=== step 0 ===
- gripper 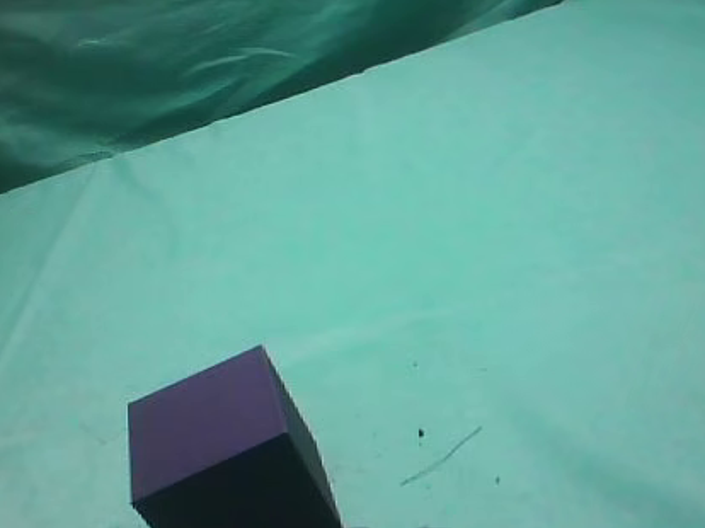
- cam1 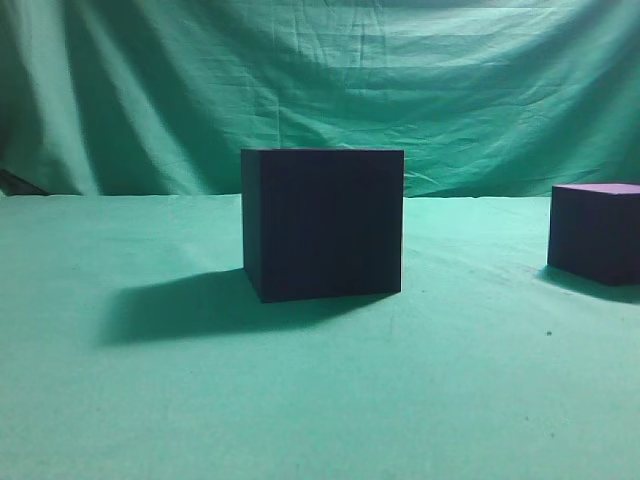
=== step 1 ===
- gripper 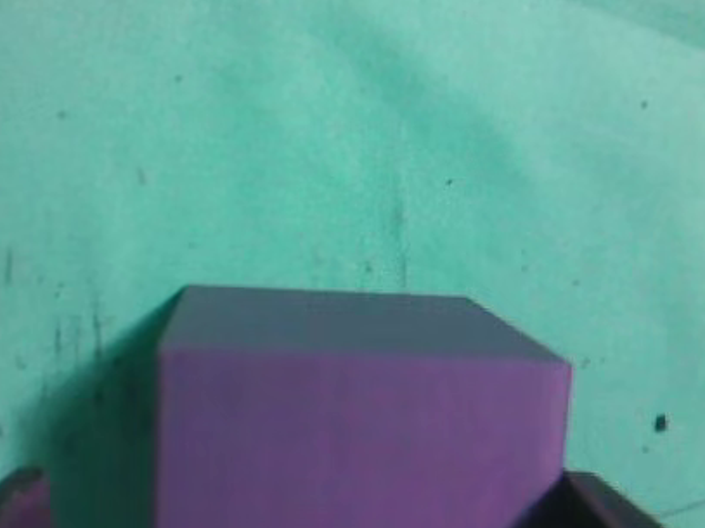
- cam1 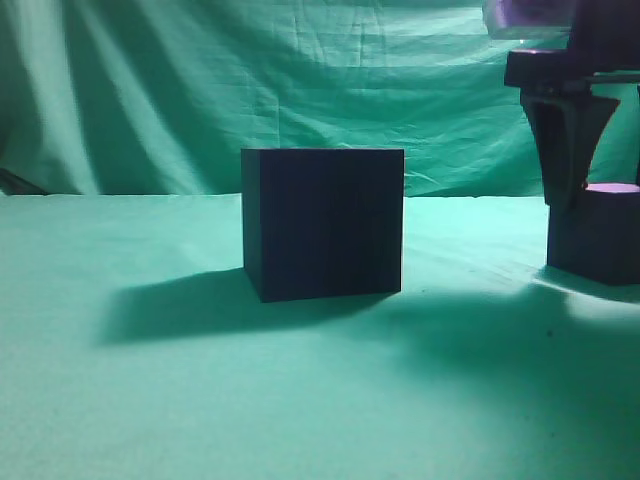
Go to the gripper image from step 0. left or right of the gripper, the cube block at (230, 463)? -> Left.
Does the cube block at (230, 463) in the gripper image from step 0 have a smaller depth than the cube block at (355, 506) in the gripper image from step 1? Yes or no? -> No.
